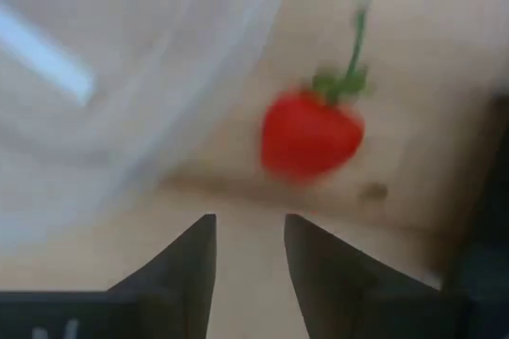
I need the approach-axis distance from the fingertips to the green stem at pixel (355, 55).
5.3 centimetres
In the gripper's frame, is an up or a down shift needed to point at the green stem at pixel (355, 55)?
up
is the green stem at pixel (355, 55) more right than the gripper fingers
yep
